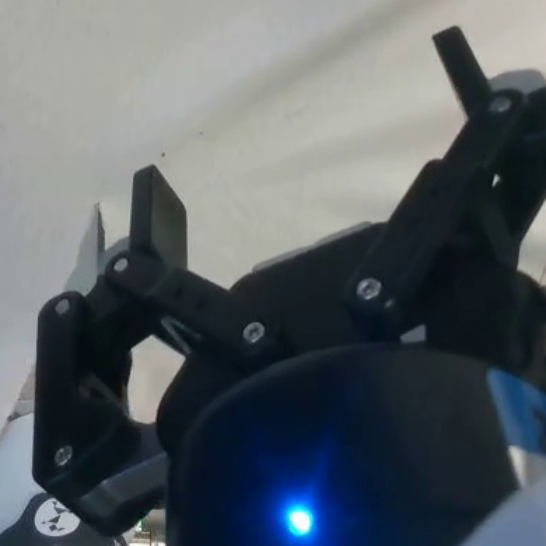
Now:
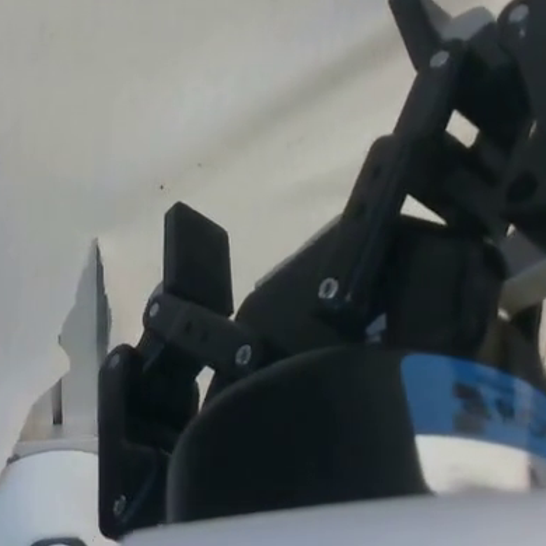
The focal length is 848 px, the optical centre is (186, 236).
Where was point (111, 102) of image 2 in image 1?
[115, 71]
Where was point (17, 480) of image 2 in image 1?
[17, 437]
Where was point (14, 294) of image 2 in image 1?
[17, 257]
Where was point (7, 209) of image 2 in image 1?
[12, 174]
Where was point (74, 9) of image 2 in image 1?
out of view
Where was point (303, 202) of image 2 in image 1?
[299, 172]
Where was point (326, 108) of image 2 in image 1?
[325, 80]
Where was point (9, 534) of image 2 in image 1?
[8, 488]
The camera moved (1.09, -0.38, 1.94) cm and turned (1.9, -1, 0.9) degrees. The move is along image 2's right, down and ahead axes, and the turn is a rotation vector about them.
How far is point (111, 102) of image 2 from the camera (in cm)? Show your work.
Match in image 1: (115, 71)
Lens distortion: small
With the camera's turn undone = (115, 71) rotated by (-1.9, 1, -0.9) degrees = (128, 101)
Shift in x = 128 − 111 = 17 px
Pixels from centre = 128 − 186 = -58 px
Depth = (focal length × move right − pixels from centre × move ahead) ÷ shift = (848 × 1.09 − (-58) × 1.94) ÷ 17 = (924.32 − (-112.52)) ÷ 17 = 1036.84 ÷ 17 = 61.0 cm
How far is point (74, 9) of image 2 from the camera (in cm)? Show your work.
Match in image 1: out of view, so can't triangulate
Estimated depth ≈ 56.5 cm
